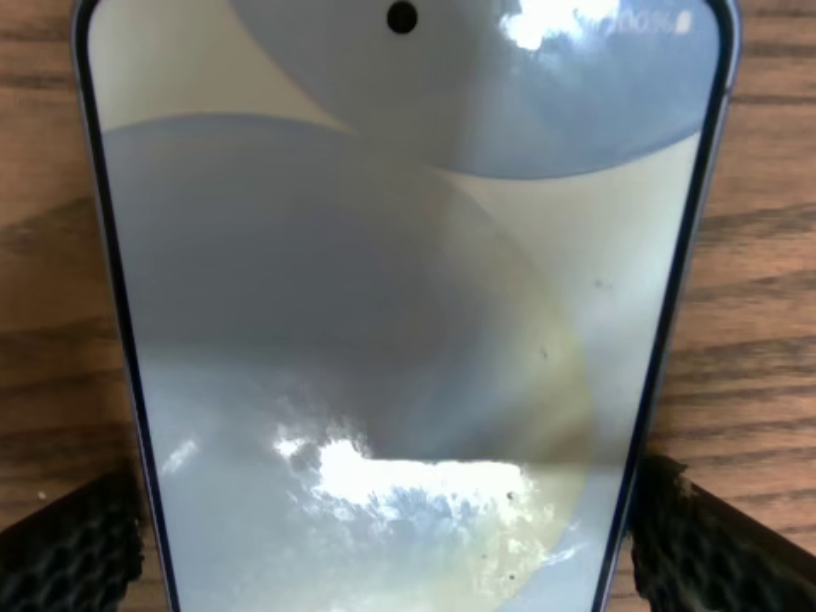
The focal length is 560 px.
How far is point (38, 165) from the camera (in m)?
0.074
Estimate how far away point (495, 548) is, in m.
0.091
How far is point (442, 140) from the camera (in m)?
0.067
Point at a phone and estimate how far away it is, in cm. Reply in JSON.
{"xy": [403, 175], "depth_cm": 6.8}
